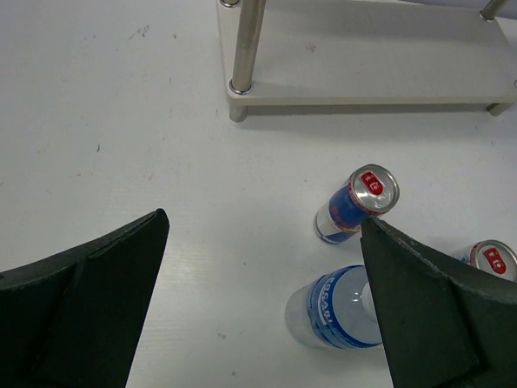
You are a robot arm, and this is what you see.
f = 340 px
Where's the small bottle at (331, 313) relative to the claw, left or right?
right

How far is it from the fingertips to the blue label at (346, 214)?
around 225 millimetres

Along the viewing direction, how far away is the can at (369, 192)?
around 335 millimetres

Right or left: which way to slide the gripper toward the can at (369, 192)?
right

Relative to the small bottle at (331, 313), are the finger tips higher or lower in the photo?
higher

